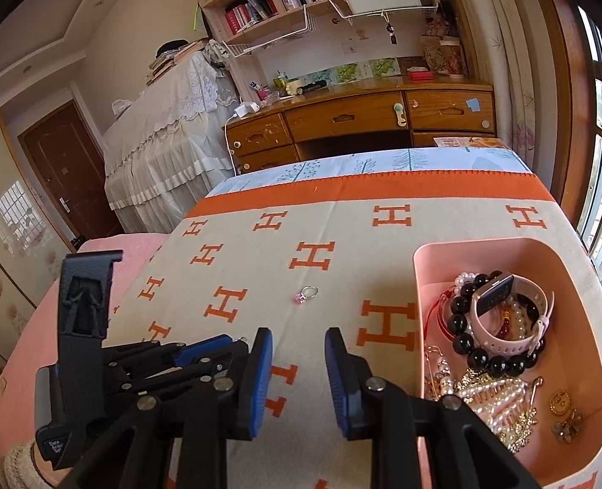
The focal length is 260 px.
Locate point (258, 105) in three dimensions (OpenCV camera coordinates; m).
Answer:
(-0.205, -0.683, 1.112)

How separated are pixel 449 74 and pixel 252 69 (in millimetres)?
1067

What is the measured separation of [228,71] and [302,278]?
55.15 inches

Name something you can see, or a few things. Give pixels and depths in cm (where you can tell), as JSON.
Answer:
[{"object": "pink tray", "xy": [590, 356]}, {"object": "pink stone", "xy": [305, 294], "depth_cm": 24.3}]

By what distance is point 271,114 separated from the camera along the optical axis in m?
1.00

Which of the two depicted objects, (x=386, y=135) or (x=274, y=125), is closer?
(x=386, y=135)

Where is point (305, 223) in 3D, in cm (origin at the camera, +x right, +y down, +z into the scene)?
(0.6, -2.8, 33.7)

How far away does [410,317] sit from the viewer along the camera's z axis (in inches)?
7.31

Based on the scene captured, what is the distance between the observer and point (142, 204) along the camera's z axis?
159.8 cm

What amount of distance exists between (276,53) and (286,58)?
7.0 cm

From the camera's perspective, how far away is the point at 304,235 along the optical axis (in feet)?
1.04

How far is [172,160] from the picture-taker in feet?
4.13

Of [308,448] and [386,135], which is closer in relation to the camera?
[308,448]

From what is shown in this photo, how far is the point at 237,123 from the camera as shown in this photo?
3.545 feet

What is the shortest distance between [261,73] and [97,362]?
1.67 metres

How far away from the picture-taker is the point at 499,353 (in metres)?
0.11

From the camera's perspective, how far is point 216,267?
32.9 cm

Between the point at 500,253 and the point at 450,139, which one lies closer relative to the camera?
the point at 500,253
